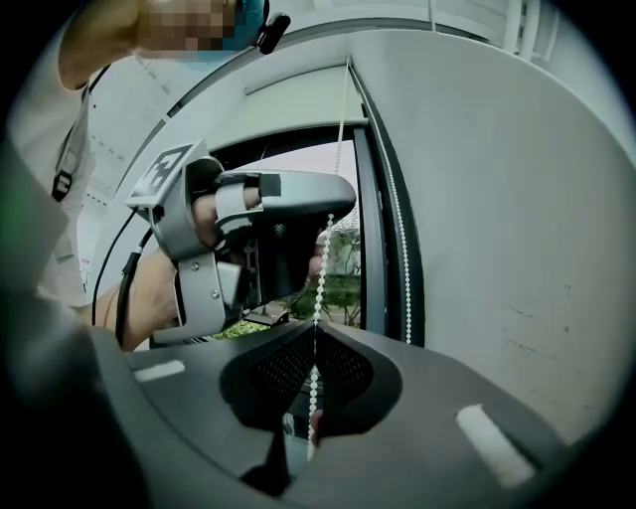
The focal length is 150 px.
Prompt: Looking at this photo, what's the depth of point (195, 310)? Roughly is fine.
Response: The depth is 9 centimetres.

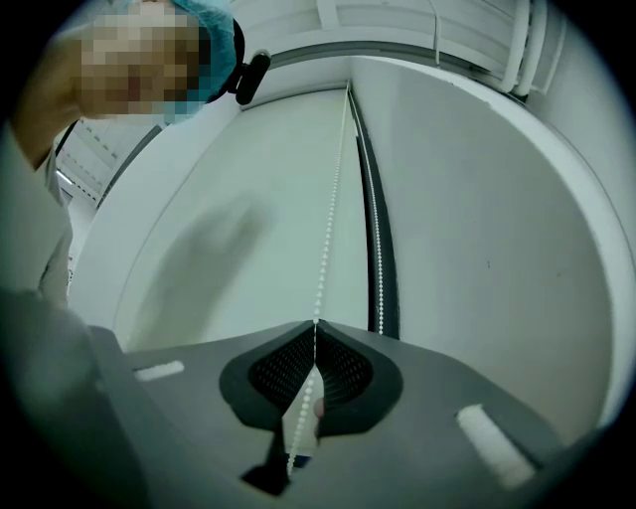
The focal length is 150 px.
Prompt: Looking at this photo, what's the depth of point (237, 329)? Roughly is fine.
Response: The depth is 24 centimetres.

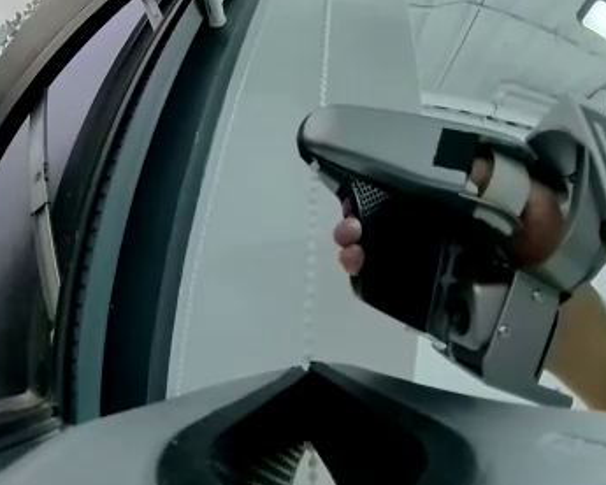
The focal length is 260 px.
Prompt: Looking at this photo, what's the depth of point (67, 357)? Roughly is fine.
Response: The depth is 15 centimetres.

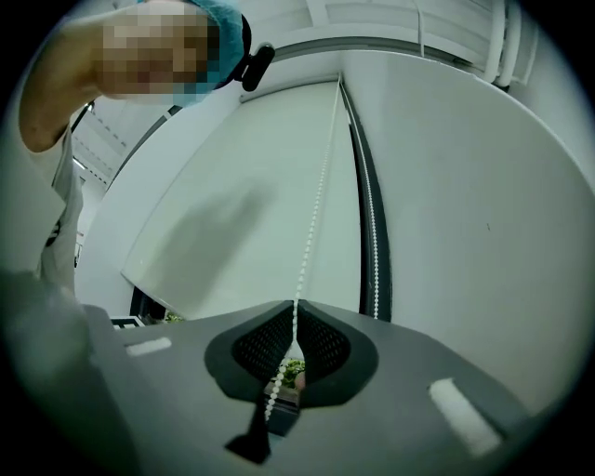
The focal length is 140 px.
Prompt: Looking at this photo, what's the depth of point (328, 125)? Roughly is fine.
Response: The depth is 43 centimetres.

